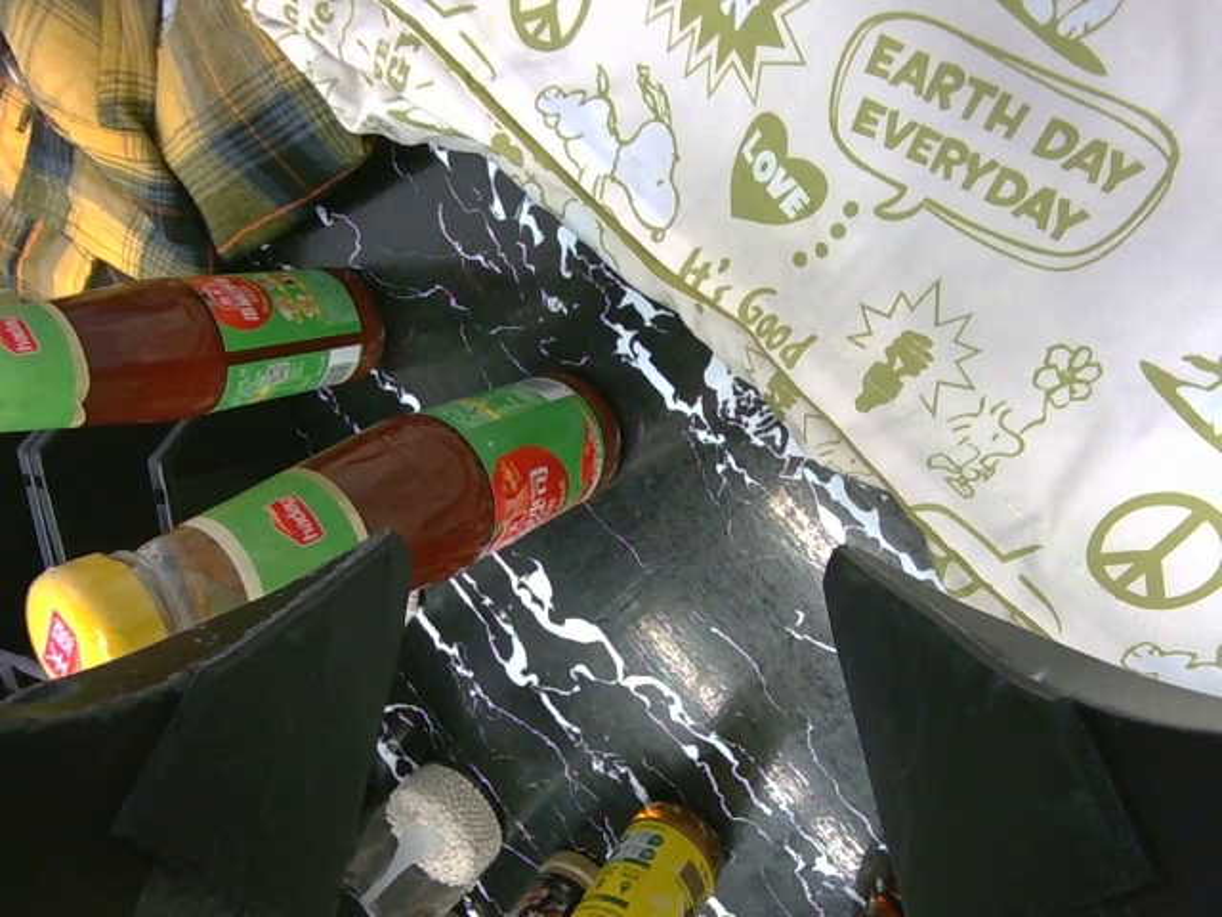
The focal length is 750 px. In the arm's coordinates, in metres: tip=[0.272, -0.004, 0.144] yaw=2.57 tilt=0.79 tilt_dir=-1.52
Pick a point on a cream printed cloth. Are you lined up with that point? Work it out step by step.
Cream printed cloth: at (930, 214)
Going straight down, the gripper lands at: (809, 436)
Error right in the picture ≈ 0.041 m
Error up in the picture ≈ 0.069 m
Picture right, in the arm's axes = (cos(yaw), sin(yaw)) = (cos(2.57), sin(2.57)) = (-0.841, 0.541)
Picture up, in the arm's axes = (-sin(yaw), cos(yaw)) = (-0.541, -0.841)
Move = error right × picture right + error up × picture up = 0.041 × (-0.841, 0.541) + 0.069 × (-0.541, -0.841) = (-0.072, -0.036) m
Target = tip + move = (0.272, -0.004) + (-0.072, -0.036) = (0.200, -0.040) m
Length of the move = √((-0.072)² + (-0.036)²) = 0.080 m
Lined up (within 0.02 m)? 0.080 ≥ 0.02, so no
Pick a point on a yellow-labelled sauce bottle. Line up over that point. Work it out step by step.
Yellow-labelled sauce bottle: at (663, 868)
Going straight down, the gripper lands at: (809, 436)
Error right in the picture ≈ -0.040 m
Error up in the picture ≈ -0.176 m
Picture right, in the arm's axes = (cos(yaw), sin(yaw)) = (cos(2.57), sin(2.57)) = (-0.841, 0.541)
Picture up, in the arm's axes = (-sin(yaw), cos(yaw)) = (-0.541, -0.841)
Move = error right × picture right + error up × picture up = -0.040 × (-0.841, 0.541) + (-0.176) × (-0.541, -0.841) = (0.129, 0.126) m
Target = tip + move = (0.272, -0.004) + (0.129, 0.126) = (0.401, 0.122) m
Length of the move = √(0.129² + 0.126²) = 0.180 m
Lined up before the move (within 0.02 m)? 0.180 ≥ 0.02, so no
